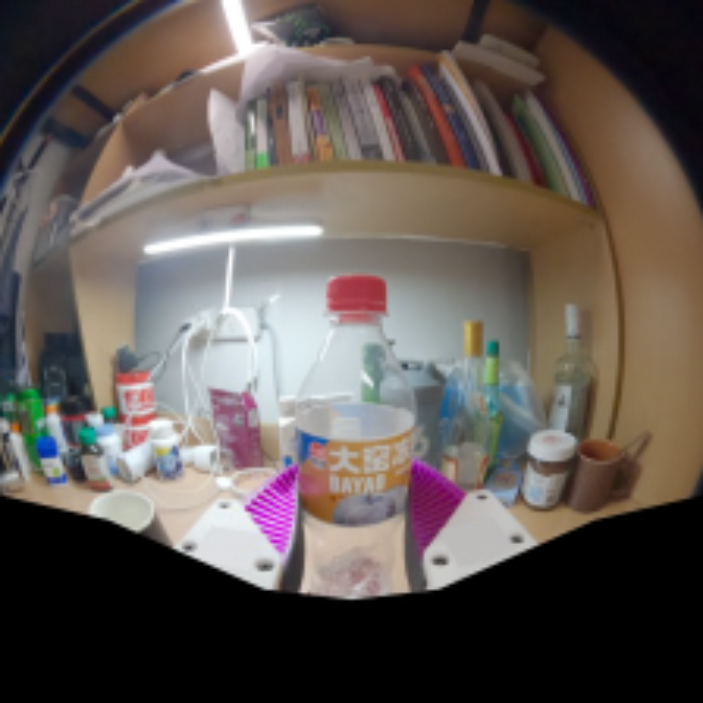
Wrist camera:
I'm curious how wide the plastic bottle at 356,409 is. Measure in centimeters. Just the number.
4.4

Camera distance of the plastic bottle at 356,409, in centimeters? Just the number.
9.7

